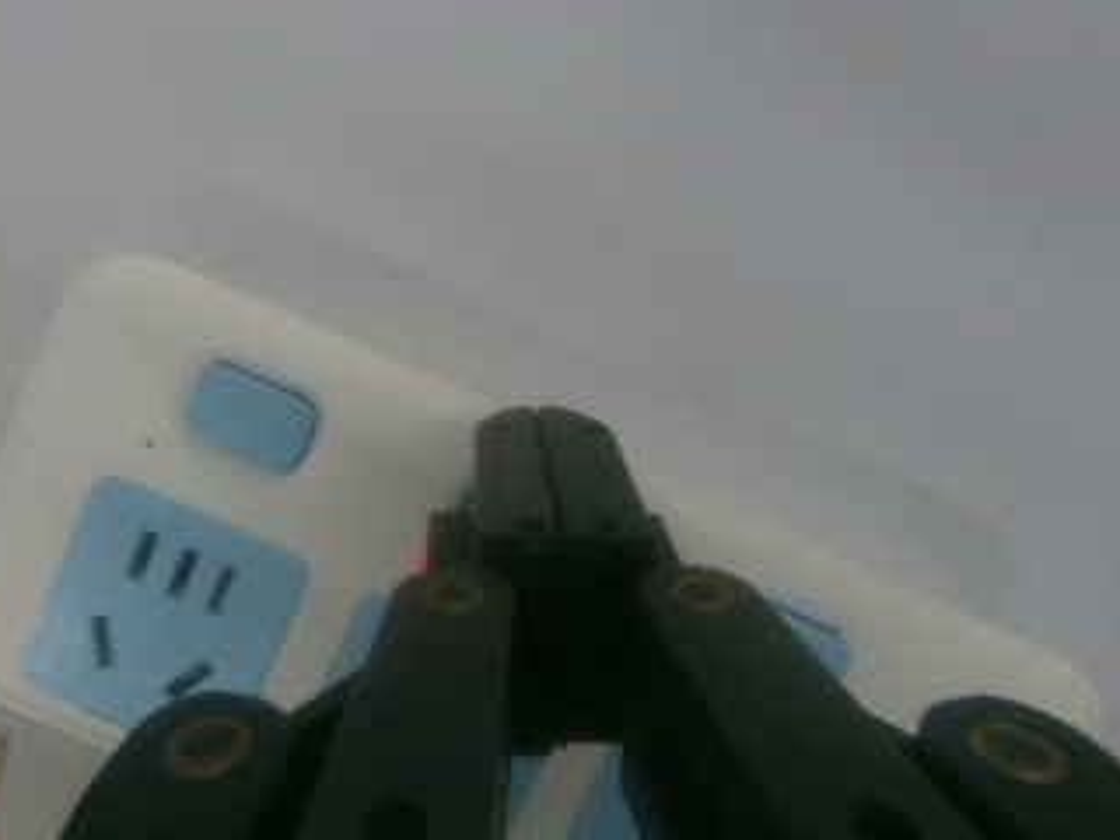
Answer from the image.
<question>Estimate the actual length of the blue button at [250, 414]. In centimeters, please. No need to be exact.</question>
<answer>Best guess, 2 cm.</answer>
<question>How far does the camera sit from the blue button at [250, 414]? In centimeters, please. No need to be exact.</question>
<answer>It's 11 cm away.</answer>
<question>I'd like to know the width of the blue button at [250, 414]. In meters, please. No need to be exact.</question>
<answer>roughly 0.01 m</answer>
